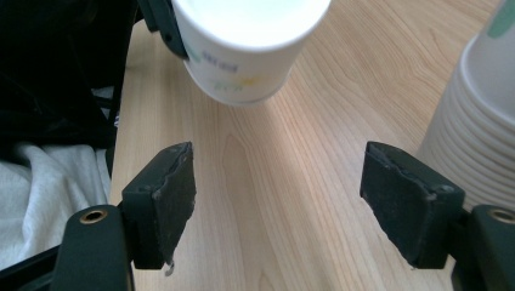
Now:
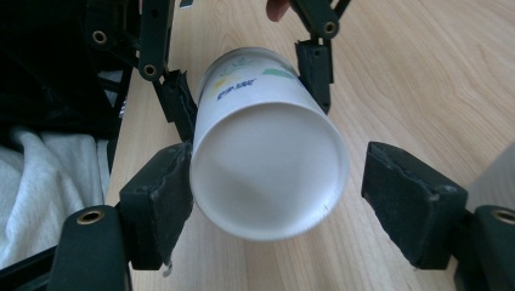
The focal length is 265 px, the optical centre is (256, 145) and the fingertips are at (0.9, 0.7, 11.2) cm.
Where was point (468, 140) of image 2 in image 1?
[423, 110]
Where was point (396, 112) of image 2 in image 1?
[362, 93]
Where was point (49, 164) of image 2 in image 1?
[55, 170]
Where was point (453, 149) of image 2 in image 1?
[411, 120]
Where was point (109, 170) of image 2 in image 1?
[110, 174]
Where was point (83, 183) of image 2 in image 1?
[86, 188]
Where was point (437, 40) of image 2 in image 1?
[395, 28]
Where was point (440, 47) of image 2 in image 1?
[398, 34]
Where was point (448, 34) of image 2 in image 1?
[405, 22]
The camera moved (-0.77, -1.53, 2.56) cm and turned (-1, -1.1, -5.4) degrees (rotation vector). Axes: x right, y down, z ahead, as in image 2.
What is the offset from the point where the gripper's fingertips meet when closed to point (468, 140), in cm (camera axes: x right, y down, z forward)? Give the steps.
In image 1: (423, 110)
Lens distortion: small
Without the rotation = (423, 110) rotated by (1, 1.1, 5.4) degrees = (433, 121)
Shift in x = 433 - 468 = -35 px
Pixels from centre = 433 - 256 = 177 px
Depth = (focal length * move right - pixels from centre * move ahead) / shift = (265 * (-0.77) - 177 * 2.56) / (-35) = (-204.05 - 453.12) / (-35) = -657.17 / (-35) = 18.8 cm
Right of the camera ~ 15.2 cm
Down from the camera ~ -0.4 cm
Offset = (right, down, depth) - fingertips = (15.2, -0.4, 18.8) - (0.9, 0.7, 11.2) = (14.3, -1.1, 7.6) cm
Would the fingertips close on that exact spot? no
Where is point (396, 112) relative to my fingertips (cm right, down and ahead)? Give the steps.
In image 1: (362, 93)
Lens distortion: small
Without the rotation = (362, 93) rotated by (1, 1.1, 5.4) degrees = (373, 98)
Shift in x = 373 - 396 = -23 px
Pixels from centre = 373 - 256 = 117 px
Depth = (focal length * move right - pixels from centre * move ahead) / shift = (265 * (-0.77) - 117 * 2.56) / (-23) = (-204.05 - 299.52) / (-23) = -503.57 / (-23) = 21.9 cm
Right of the camera = (x - centre x) * depth / focal length = (396 - 256) * 21.9 / 265 = 11.6 cm
Down from the camera = (y - centre y) * depth / focal length = (112 - 145) * 21.9 / 265 = -2.7 cm
Offset = (right, down, depth) - fingertips = (11.6, -2.7, 21.9) - (0.9, 0.7, 11.2) = (10.7, -3.4, 10.7) cm
Would the fingertips close on that exact spot? no
